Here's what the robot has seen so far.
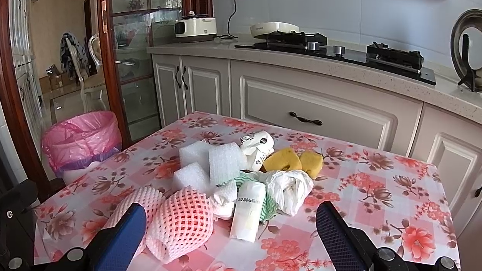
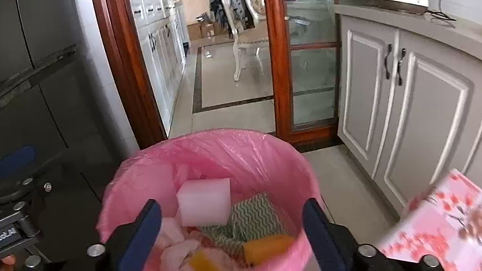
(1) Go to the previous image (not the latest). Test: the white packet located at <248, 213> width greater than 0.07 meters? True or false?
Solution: False
